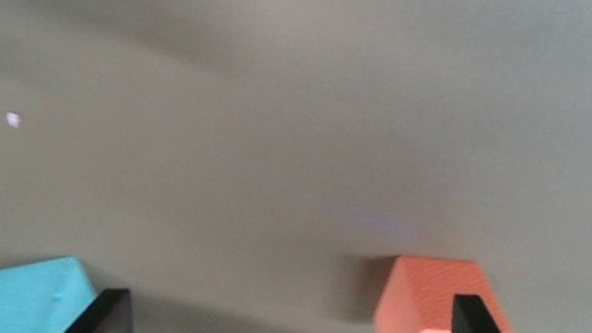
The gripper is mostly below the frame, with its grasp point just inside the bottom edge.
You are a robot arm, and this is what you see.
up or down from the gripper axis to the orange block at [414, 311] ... Down
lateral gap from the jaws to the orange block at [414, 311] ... Right by 0.062 m
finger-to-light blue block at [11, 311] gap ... 0.213 m
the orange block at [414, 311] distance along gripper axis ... 0.155 m
